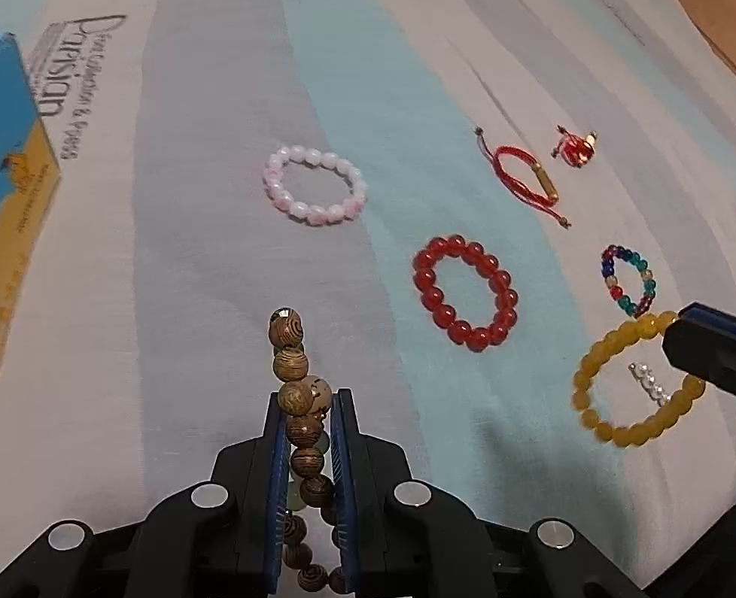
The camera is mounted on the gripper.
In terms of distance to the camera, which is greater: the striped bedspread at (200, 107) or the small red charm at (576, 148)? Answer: The small red charm.
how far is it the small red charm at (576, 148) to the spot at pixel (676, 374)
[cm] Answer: ~23.2 cm.
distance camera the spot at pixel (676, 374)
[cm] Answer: ~32.0 cm.
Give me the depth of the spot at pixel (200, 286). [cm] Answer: ~25.1 cm.
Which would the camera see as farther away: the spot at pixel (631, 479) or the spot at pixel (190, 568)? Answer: The spot at pixel (631, 479).
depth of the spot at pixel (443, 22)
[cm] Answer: ~52.3 cm.
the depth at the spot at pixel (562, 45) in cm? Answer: ~59.3 cm.
